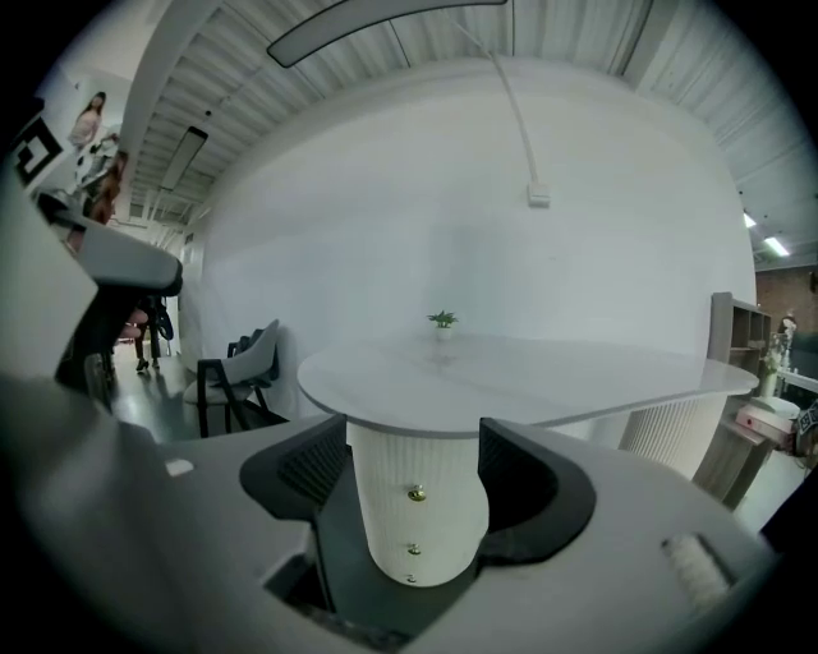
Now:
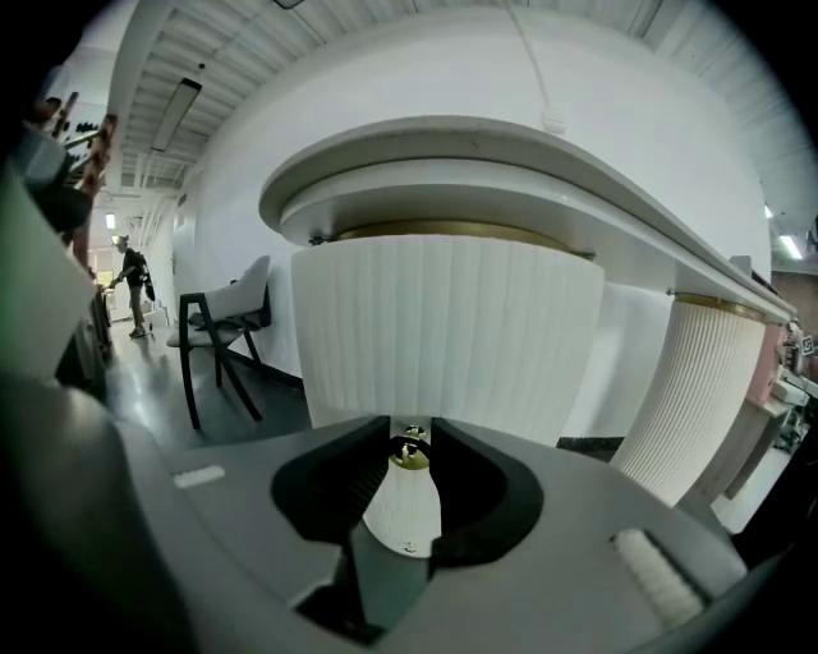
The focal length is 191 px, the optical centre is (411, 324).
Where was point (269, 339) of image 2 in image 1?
[277, 391]
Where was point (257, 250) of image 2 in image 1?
[265, 305]
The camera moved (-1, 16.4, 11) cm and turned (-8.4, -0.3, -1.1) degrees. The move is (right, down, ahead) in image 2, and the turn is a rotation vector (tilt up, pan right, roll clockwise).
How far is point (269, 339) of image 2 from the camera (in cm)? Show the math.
In image 1: (277, 391)
Lens distortion: too large to triangulate
Depth by eye: about 104.6 cm
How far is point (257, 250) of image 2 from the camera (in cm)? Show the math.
In image 1: (265, 305)
Lens distortion: too large to triangulate
Depth by eye: about 94.6 cm
